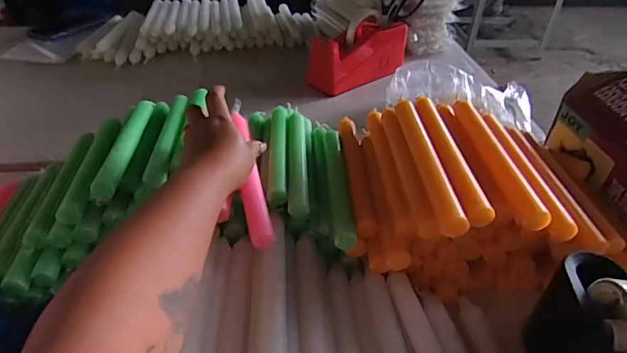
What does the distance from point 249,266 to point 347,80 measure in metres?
0.49

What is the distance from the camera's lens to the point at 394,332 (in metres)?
0.40

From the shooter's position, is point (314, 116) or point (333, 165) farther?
point (314, 116)

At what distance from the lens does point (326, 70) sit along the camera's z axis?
820mm

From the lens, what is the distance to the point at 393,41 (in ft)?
2.94

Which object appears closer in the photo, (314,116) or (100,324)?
(100,324)

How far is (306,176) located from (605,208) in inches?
13.89

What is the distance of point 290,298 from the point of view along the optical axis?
1.361ft

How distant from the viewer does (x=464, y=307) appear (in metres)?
0.45

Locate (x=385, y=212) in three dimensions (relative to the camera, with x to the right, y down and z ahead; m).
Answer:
(0.074, 0.037, 0.460)

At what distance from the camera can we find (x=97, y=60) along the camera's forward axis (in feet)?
3.03

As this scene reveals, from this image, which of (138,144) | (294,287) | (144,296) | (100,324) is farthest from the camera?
(138,144)

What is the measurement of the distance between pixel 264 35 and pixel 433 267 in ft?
2.38

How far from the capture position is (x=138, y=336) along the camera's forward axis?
0.786 feet

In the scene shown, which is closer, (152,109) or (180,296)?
(180,296)

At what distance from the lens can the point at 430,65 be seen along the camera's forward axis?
751 mm

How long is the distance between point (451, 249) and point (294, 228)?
16.8 centimetres

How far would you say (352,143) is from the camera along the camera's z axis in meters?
0.57

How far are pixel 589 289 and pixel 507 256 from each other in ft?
0.36

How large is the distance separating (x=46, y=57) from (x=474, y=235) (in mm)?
891

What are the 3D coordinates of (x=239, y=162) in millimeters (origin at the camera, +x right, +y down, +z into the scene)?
(-70, -13, 426)

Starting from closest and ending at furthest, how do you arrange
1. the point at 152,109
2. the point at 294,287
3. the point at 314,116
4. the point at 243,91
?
the point at 294,287, the point at 152,109, the point at 314,116, the point at 243,91

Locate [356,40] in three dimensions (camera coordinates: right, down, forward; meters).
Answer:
(0.081, -0.256, 0.846)
